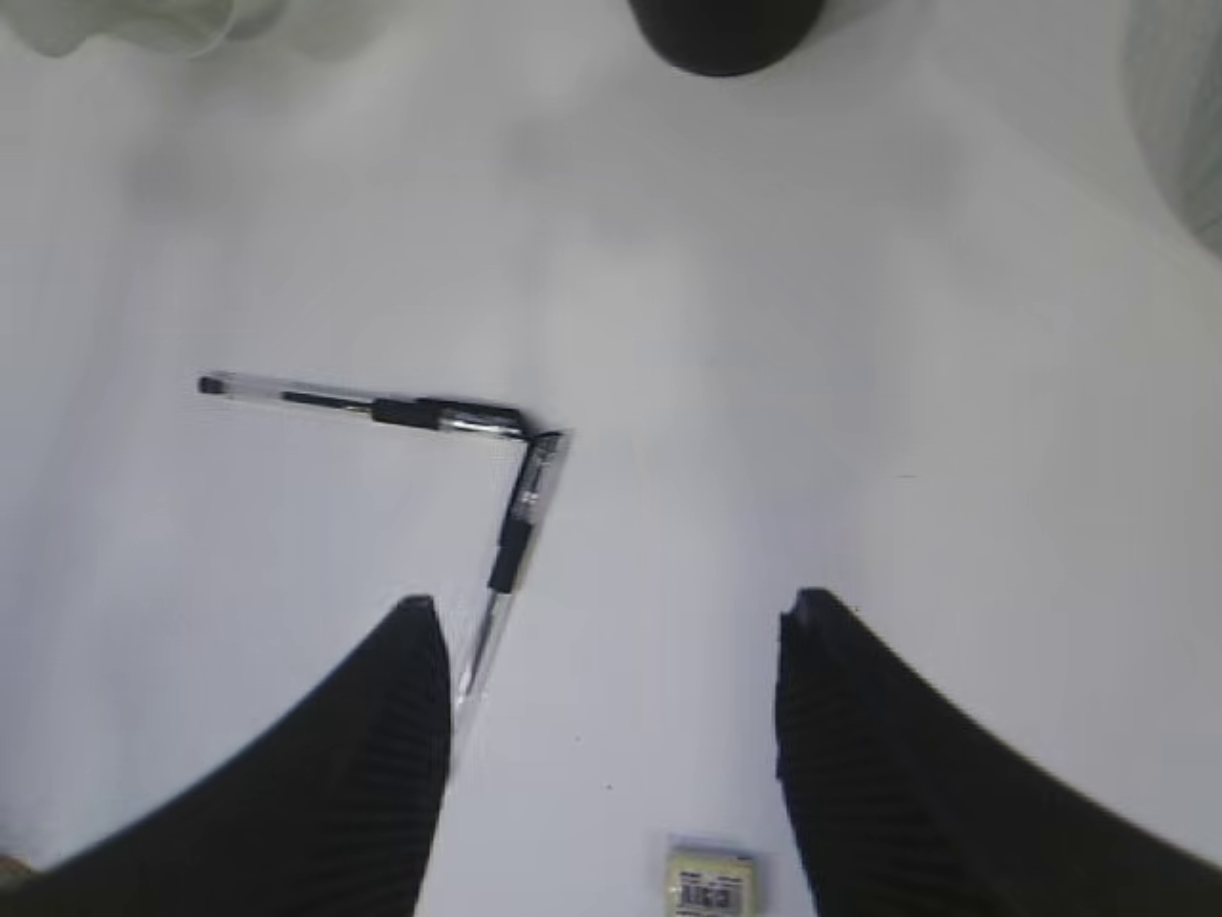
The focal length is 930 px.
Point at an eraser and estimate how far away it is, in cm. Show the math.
Pixel: (711, 885)
Opposite edges: (665, 878), (762, 878)
Span in pixels = 762 - 665 = 97 px
True span ≈ 3.6 cm
Distance = focal length · true span / span in pixels = 930 · 3.6 / 97 = 34.5 cm
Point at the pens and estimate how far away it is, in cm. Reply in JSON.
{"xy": [365, 405], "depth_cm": 40.0}
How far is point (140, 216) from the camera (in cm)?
43.5
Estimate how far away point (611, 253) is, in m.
0.382
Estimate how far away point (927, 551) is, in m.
0.346
